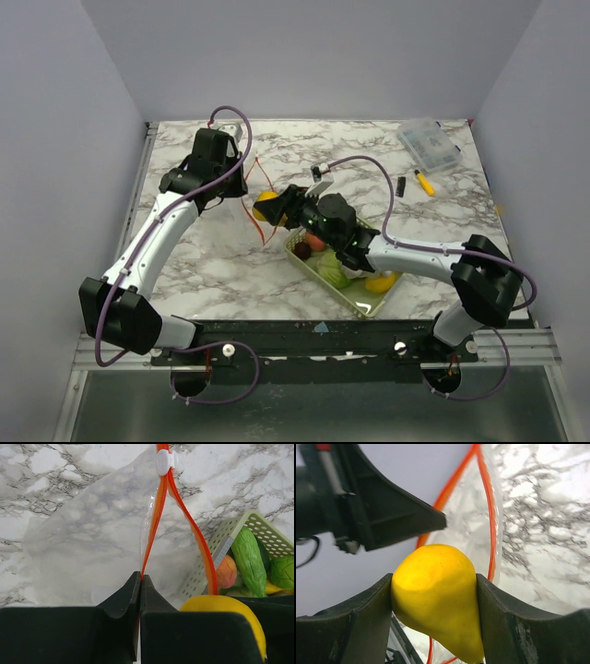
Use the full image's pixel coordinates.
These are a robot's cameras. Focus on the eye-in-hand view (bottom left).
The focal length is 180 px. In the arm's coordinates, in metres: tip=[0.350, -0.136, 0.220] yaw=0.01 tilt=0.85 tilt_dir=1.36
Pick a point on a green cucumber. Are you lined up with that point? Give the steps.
Green cucumber: pixel (248, 558)
Spot straight below the gripper: (119, 561)
Offset right in the picture ~ 0.218 m
Offset up in the picture ~ 0.006 m
Picture right, in the arm's axes = (cos(yaw), sin(yaw)) = (cos(0.01), sin(0.01)) = (1.000, 0.010)
Picture up, in the arm's axes = (-sin(yaw), cos(yaw)) = (-0.010, 1.000)
Move = offset right * picture right + offset up * picture up = 0.218 * (1.000, 0.010) + 0.006 * (-0.010, 1.000) = (0.218, 0.008) m
Goal = tip + move = (0.350, -0.136) + (0.218, 0.008) = (0.568, -0.128) m
Distance to move = sqrt(0.218**2 + 0.008**2) = 0.218 m
Lined up (within 0.02 m)? 0.218 >= 0.02, so no
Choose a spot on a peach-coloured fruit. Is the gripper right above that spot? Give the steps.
Peach-coloured fruit: pixel (226, 573)
Spot straight below the gripper: (119, 561)
Offset right in the picture ~ 0.187 m
Offset up in the picture ~ -0.022 m
Picture right, in the arm's axes = (cos(yaw), sin(yaw)) = (cos(0.01), sin(0.01)) = (1.000, 0.010)
Picture up, in the arm's axes = (-sin(yaw), cos(yaw)) = (-0.010, 1.000)
Move = offset right * picture right + offset up * picture up = 0.187 * (1.000, 0.010) + (-0.022) * (-0.010, 1.000) = (0.187, -0.020) m
Goal = tip + move = (0.350, -0.136) + (0.187, -0.020) = (0.537, -0.156) m
Distance to move = sqrt(0.187**2 + (-0.020)**2) = 0.188 m
Lined up (within 0.02 m)? 0.188 >= 0.02, so no
